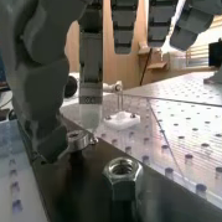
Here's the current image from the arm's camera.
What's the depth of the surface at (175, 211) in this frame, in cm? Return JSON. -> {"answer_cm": 8.5}
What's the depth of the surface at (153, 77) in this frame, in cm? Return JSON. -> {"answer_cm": 324.6}
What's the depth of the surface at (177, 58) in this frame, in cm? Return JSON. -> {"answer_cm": 281.7}
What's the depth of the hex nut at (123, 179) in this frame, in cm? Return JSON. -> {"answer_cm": 8.0}
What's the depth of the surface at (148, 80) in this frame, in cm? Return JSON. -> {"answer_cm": 336.2}
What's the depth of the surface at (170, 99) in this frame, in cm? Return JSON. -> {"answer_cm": 33.0}
